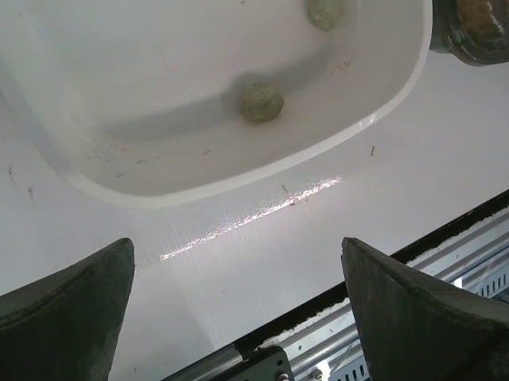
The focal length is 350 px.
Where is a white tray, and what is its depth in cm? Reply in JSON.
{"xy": [122, 75], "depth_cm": 25.5}
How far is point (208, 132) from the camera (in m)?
0.286
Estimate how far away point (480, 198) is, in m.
0.441
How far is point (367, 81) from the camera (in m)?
0.284
